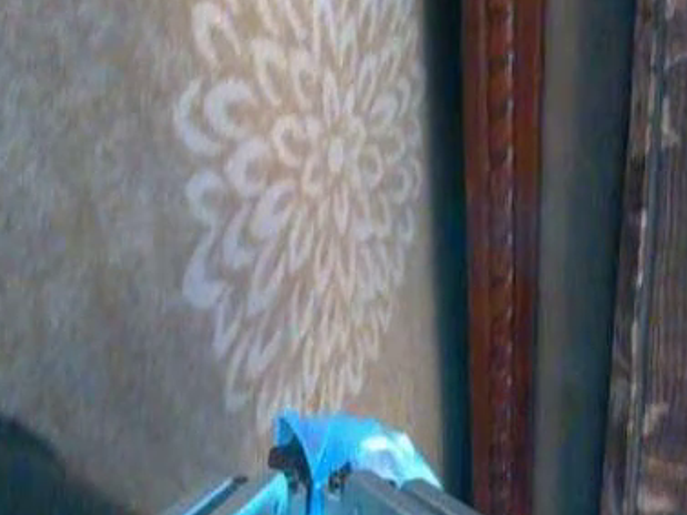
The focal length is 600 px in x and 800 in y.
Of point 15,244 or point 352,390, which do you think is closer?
point 15,244

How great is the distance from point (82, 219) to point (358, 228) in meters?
0.353

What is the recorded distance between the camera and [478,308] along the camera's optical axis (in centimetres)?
77.2

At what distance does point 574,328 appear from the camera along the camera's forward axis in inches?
28.73

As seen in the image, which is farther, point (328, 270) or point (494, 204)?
point (494, 204)

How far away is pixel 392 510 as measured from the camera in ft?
0.477

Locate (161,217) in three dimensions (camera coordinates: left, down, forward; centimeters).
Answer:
(13.0, -2.1, 41.1)

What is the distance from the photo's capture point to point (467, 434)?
3.451 feet

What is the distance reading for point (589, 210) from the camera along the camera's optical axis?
67.0 centimetres

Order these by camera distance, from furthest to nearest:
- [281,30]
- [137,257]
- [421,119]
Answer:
[421,119], [281,30], [137,257]

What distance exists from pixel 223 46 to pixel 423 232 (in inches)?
16.78

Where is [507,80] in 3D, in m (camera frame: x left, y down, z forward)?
(-0.174, -0.142, 0.660)

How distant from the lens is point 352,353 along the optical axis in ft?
2.246

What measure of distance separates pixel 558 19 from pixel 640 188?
0.157 meters

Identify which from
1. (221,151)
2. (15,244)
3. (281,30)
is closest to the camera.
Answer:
(15,244)

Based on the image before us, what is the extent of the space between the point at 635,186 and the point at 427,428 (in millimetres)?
432

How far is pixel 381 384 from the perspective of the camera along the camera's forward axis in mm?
761

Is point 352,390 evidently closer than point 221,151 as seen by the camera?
No

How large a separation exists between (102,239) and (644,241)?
0.481m

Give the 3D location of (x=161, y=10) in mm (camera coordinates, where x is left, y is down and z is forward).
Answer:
(124, -126, 391)

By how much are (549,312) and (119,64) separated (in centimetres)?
56.1

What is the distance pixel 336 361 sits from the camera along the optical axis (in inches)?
25.71

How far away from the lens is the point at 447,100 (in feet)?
2.738
